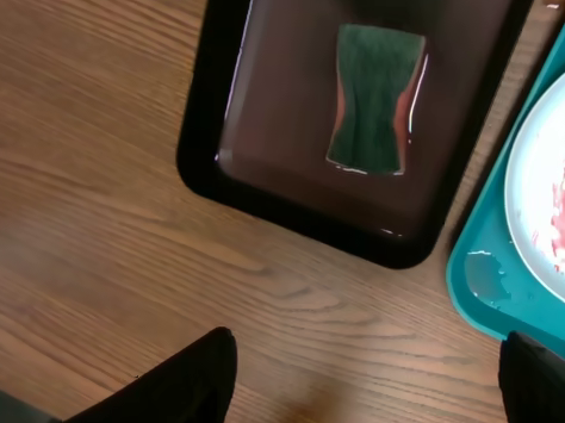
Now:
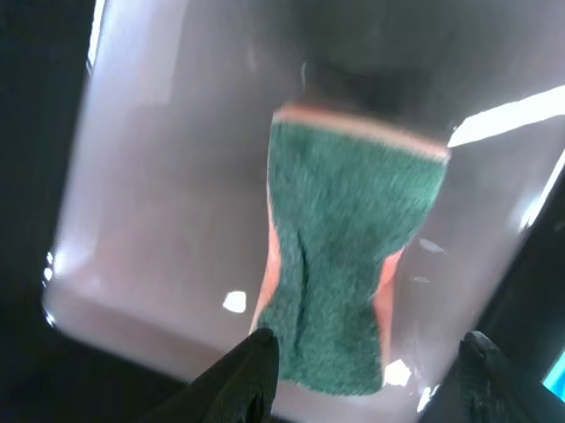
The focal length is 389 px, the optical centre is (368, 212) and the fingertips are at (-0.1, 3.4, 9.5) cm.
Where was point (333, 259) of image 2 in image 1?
[370, 95]
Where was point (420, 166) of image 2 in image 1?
[407, 43]
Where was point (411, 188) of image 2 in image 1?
[406, 52]
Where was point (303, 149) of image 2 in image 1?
[354, 36]
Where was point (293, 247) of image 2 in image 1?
[351, 92]
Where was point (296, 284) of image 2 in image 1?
[353, 112]
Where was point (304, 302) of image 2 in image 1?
[357, 122]
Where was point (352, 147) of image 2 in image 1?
[377, 32]
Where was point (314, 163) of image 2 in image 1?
[359, 43]
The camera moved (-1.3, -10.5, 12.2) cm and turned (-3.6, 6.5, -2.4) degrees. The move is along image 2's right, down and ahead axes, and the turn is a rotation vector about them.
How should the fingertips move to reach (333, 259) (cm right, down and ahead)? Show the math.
Match in image 1: (370, 95)
Lens distortion: small
With the camera's turn undone = (370, 95) rotated by (3.6, -6.5, 2.4) degrees = (331, 66)
Shift in y = 66 - 259 = -193 px
Pixels from centre = 66 - 212 = -146 px
Depth = (focal length * move down - pixels from centre * move ahead) / shift = (389 * (-10.5) - (-146) * 12.2) / (-193) = (-4084.5 - (-1781.2)) / (-193) = -2303.3 / (-193) = 11.9 cm
Right of the camera = (x - centre x) * depth / focal length = (333 - 368) * 11.9 / 389 = -1.1 cm
Down from the camera = (y - centre y) * depth / focal length = (259 - 212) * 11.9 / 389 = 1.4 cm
Offset = (right, down, depth) - fingertips = (-1.1, 1.4, 11.9) - (-0.1, 3.4, 9.5) = (-1.0, -2.0, 2.4) cm
Between the fingers? no
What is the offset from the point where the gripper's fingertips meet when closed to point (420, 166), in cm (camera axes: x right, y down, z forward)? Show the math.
Match in image 1: (407, 43)
Lens distortion: small
With the camera's turn undone = (407, 43) rotated by (3.6, -6.5, 2.4) degrees = (371, 15)
Shift in y = 15 - 166 = -151 px
Pixels from centre = 15 - 212 = -197 px
Depth = (focal length * move down - pixels from centre * move ahead) / shift = (389 * (-10.5) - (-197) * 12.2) / (-151) = (-4084.5 - (-2403.4)) / (-151) = -1681.1 / (-151) = 11.1 cm
Right of the camera = (x - centre x) * depth / focal length = (420 - 368) * 11.1 / 389 = 1.5 cm
Down from the camera = (y - centre y) * depth / focal length = (166 - 212) * 11.1 / 389 = -1.3 cm
Offset = (right, down, depth) - fingertips = (1.5, -1.3, 11.1) - (-0.1, 3.4, 9.5) = (1.6, -4.7, 1.6) cm
Between the fingers? no
